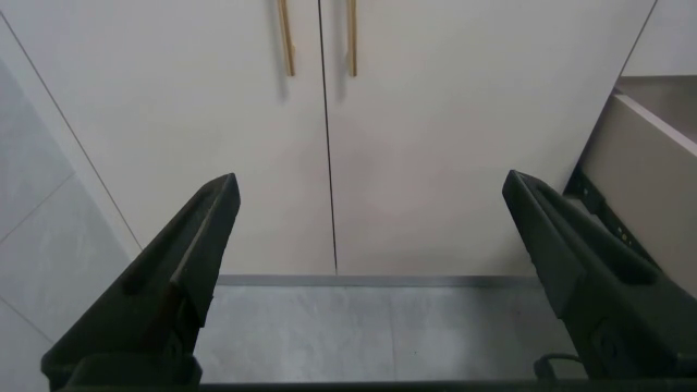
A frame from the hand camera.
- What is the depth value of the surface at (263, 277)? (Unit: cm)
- 89.3 centimetres
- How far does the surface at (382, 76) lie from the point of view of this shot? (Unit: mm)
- 509 millimetres
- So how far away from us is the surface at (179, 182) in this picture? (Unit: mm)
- 630 millimetres
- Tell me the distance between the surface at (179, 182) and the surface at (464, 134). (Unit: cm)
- 49.2 centimetres
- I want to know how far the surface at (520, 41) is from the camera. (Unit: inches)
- 18.7 inches
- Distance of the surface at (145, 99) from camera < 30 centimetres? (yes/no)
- no
